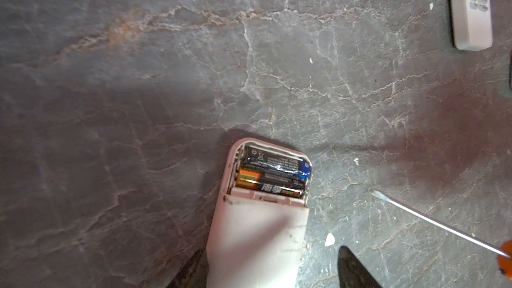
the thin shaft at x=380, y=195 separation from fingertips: 12.0cm
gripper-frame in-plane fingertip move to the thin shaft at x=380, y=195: 9.2cm to the right and 2.5cm down
